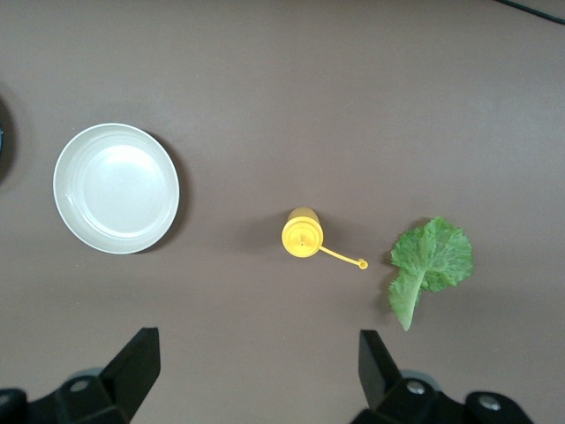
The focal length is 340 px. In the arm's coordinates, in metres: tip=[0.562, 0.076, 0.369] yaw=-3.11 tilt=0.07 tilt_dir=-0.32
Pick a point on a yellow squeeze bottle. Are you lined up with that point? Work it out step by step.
Yellow squeeze bottle: pixel (303, 232)
Going straight down, the gripper lands at: (287, 248)
Gap right in the picture ≈ 0.019 m
Gap up in the picture ≈ 0.018 m
Picture right, in the arm's axes = (cos(yaw), sin(yaw)) = (cos(-3.11), sin(-3.11)) = (-1.000, -0.032)
Picture up, in the arm's axes = (-sin(yaw), cos(yaw)) = (0.032, -1.000)
Move = gap right × picture right + gap up × picture up = 0.019 × (-1.000, -0.032) + 0.018 × (0.032, -1.000) = (-0.018, -0.019) m
Goal = tip + move = (0.562, 0.076) + (-0.018, -0.019) = (0.544, 0.057) m
Distance to move = √((-0.018)² + (-0.019)²) = 0.026 m
Lined up (within 0.02 m)? 0.026 ≥ 0.02, so no
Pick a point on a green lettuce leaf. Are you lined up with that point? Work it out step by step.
Green lettuce leaf: pixel (431, 262)
Going straight down, the gripper lands at: (287, 248)
Gap right in the picture ≈ 0.206 m
Gap up in the picture ≈ -0.047 m
Picture right, in the arm's axes = (cos(yaw), sin(yaw)) = (cos(-3.11), sin(-3.11)) = (-1.000, -0.032)
Picture up, in the arm's axes = (-sin(yaw), cos(yaw)) = (0.032, -1.000)
Move = gap right × picture right + gap up × picture up = 0.206 × (-1.000, -0.032) + (-0.047) × (0.032, -1.000) = (-0.208, 0.040) m
Goal = tip + move = (0.562, 0.076) + (-0.208, 0.040) = (0.354, 0.116) m
Distance to move = √((-0.208)² + 0.040²) = 0.212 m
Lined up (within 0.02 m)? 0.212 ≥ 0.02, so no
